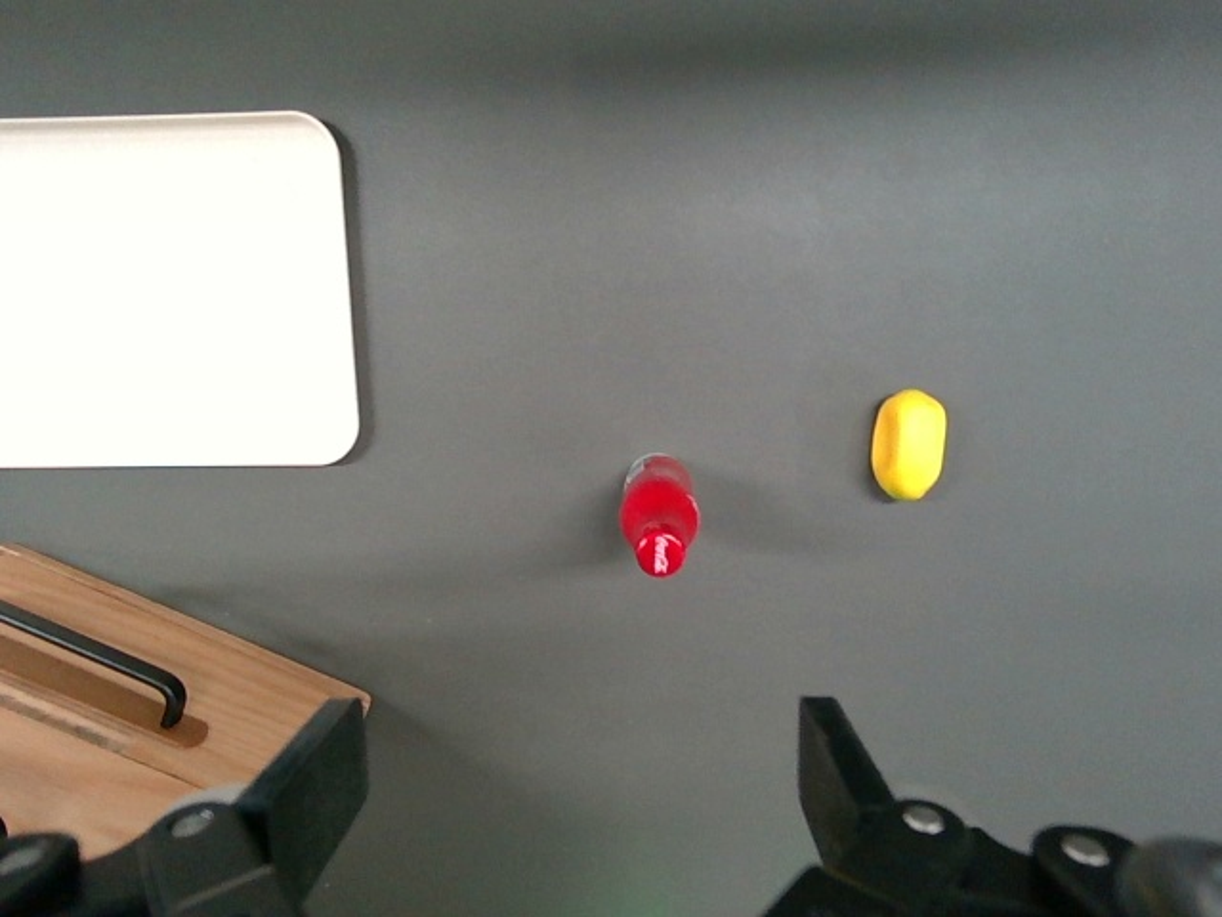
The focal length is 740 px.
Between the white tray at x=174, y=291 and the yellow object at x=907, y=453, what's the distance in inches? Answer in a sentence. The estimated distance from the yellow object at x=907, y=453 to the white tray at x=174, y=291 is 22.3 in.
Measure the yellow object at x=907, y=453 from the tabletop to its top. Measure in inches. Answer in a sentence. The yellow object at x=907, y=453 stands 1.5 in high.
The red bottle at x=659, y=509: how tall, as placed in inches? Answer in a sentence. The red bottle at x=659, y=509 stands 6.2 in high.
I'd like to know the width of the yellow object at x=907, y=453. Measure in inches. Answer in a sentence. The true width of the yellow object at x=907, y=453 is 2.0 in.
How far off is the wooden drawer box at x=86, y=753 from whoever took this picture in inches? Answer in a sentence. From where the picture was taken, the wooden drawer box at x=86, y=753 is about 16.2 in away.
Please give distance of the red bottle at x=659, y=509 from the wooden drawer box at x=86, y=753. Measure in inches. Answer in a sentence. The wooden drawer box at x=86, y=753 lies at a distance from the red bottle at x=659, y=509 of about 14.0 in.
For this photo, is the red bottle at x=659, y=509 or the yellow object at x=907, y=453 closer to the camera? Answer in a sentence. The red bottle at x=659, y=509 and the yellow object at x=907, y=453 differ in depth, and the closer of them is the red bottle.
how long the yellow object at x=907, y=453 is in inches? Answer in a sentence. Taking its longest dimension, the yellow object at x=907, y=453 measures about 3.2 in.
